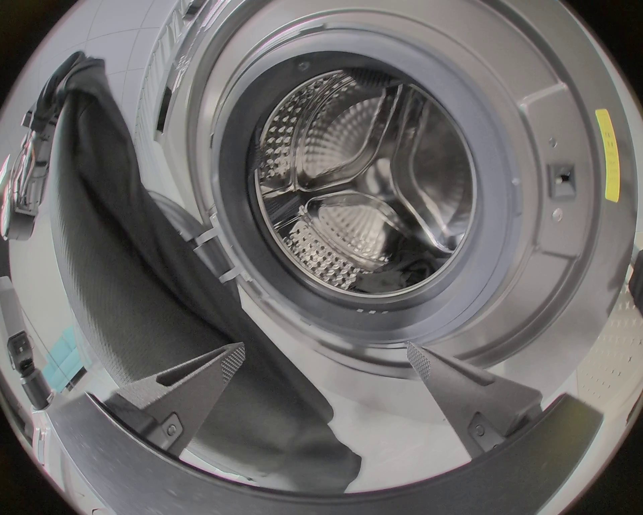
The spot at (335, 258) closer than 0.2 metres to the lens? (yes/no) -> No.
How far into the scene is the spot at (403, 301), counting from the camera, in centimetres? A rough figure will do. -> 22 centimetres.
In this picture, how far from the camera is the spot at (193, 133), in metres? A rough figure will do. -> 0.18 metres.
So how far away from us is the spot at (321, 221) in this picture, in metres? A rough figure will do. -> 0.54 metres.
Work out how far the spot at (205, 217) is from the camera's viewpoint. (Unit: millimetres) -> 269 millimetres.
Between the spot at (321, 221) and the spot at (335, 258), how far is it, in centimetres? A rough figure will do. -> 12 centimetres.
